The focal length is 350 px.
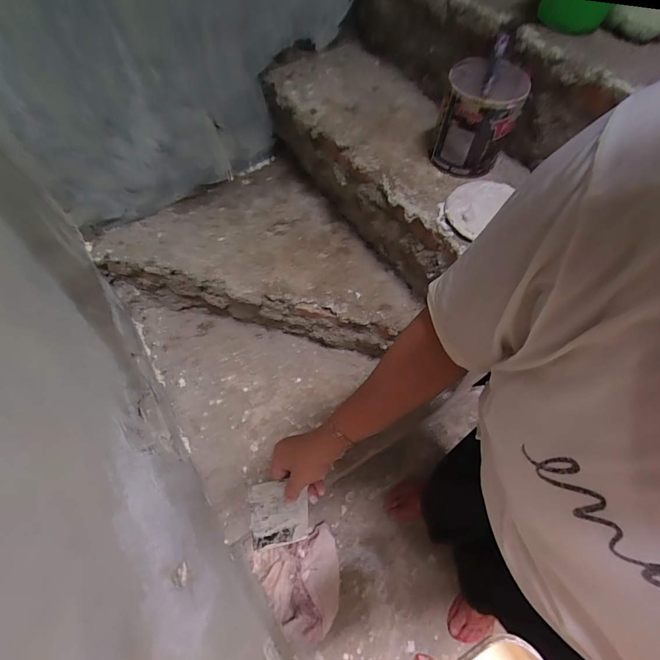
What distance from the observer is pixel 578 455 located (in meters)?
0.220

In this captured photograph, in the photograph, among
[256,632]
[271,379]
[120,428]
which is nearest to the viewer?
[120,428]

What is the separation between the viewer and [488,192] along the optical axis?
0.696 metres

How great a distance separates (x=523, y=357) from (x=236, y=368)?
80.9 centimetres

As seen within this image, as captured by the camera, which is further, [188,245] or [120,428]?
[188,245]

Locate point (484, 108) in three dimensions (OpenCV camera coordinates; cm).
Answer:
(27.0, -38.6, 61.4)

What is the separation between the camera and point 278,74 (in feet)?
2.918

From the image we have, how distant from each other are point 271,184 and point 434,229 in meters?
0.565

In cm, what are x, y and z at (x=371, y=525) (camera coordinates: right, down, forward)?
(11.7, 54.9, 99.2)

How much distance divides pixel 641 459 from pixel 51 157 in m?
1.019

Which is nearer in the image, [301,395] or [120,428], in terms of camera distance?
[120,428]

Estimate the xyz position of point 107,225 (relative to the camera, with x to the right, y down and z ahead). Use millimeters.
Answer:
(-563, -264, 892)

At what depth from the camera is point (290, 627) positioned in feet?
2.736

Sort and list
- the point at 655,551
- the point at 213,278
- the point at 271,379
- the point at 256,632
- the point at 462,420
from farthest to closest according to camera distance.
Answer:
the point at 462,420, the point at 271,379, the point at 213,278, the point at 256,632, the point at 655,551

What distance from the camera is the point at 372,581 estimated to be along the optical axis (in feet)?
3.037

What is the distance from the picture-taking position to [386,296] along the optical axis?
32.99 inches

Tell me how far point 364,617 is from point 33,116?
1322 millimetres

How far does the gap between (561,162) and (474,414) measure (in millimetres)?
1013

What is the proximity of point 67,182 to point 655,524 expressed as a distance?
1.051 meters

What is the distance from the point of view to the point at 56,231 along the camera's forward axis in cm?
74.4

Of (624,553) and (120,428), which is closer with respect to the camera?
(624,553)

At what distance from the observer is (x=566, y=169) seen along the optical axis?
211 millimetres

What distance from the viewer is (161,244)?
900mm
